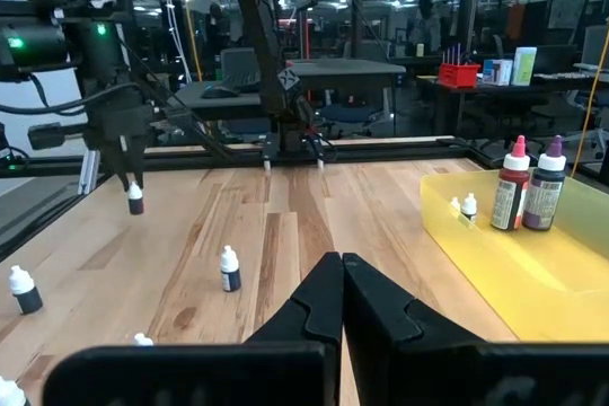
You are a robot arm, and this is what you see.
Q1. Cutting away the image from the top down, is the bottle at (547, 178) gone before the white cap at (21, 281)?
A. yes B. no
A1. A.

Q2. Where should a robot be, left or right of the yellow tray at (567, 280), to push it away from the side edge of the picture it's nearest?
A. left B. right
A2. B.

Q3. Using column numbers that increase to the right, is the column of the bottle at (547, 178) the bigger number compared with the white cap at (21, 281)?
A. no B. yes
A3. B.

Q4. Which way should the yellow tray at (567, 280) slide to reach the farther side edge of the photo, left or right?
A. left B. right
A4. A.

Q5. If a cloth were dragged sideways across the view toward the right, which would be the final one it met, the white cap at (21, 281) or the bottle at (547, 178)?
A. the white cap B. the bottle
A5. B.

